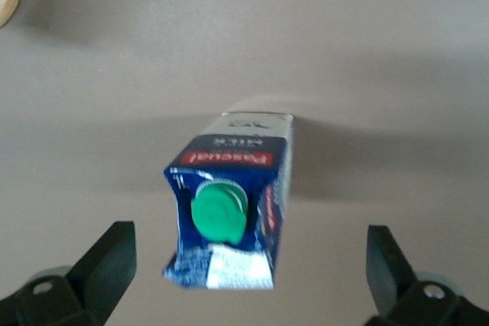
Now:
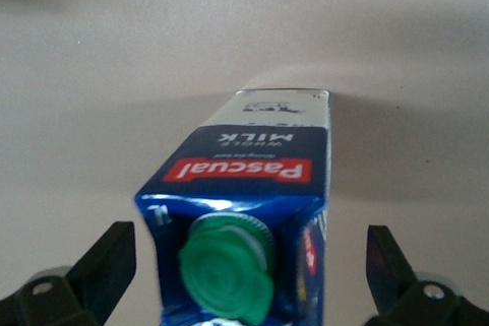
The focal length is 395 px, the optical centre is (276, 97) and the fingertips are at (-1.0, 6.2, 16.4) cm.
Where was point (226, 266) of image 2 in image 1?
[219, 209]
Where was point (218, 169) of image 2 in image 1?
[214, 157]
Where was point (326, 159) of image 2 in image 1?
[284, 158]
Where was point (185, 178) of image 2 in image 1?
[194, 162]
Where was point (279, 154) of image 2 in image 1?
[252, 151]
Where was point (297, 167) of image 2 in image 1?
[263, 158]
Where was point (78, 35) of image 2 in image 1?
[100, 64]
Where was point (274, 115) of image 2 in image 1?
[251, 129]
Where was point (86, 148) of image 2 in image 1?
[98, 155]
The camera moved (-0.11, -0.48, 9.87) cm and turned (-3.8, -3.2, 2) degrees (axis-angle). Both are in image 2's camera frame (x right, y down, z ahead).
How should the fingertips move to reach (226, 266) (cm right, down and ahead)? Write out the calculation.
Match in image 1: (219, 209)
Lens distortion: small
With the camera's turn undone = (219, 209) rotated by (3.8, 3.2, -2) degrees = (246, 182)
Shift in y = 182 - 266 = -84 px
Pixels from centre = 182 - 97 = 85 px
Depth = (focal length * move down - pixels from centre * move ahead) / shift = (395 * (-0.48) - 85 * 9.87) / (-84) = (-189.6 - 838.95) / (-84) = -1028.55 / (-84) = 12.2 cm
Right of the camera = (x - centre x) * depth / focal length = (226 - 276) * 12.2 / 395 = -1.5 cm
Down from the camera = (y - centre y) * depth / focal length = (266 - 97) * 12.2 / 395 = 5.2 cm
Offset = (right, down, depth) - fingertips = (-1.5, 5.2, 12.2) - (-1.0, 6.2, 16.4) = (-0.5, -1.0, -4.2) cm
Would closing now pinch that exact spot? maybe
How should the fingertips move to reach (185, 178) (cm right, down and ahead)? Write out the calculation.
Match in image 1: (194, 162)
Lens distortion: small
With the camera's turn undone = (194, 162) rotated by (3.8, 3.2, -2) degrees = (219, 137)
Shift in y = 137 - 178 = -41 px
Pixels from centre = 137 - 97 = 40 px
Depth = (focal length * move down - pixels from centre * move ahead) / shift = (395 * (-0.48) - 40 * 9.87) / (-41) = (-189.6 - 394.8) / (-41) = -584.4 / (-41) = 14.3 cm
Right of the camera = (x - centre x) * depth / focal length = (185 - 276) * 14.3 / 395 = -3.3 cm
Down from the camera = (y - centre y) * depth / focal length = (178 - 97) * 14.3 / 395 = 2.9 cm
Offset = (right, down, depth) - fingertips = (-3.3, 2.9, 14.3) - (-1.0, 6.2, 16.4) = (-2.3, -3.3, -2.1) cm
Would closing now pinch that exact spot? no
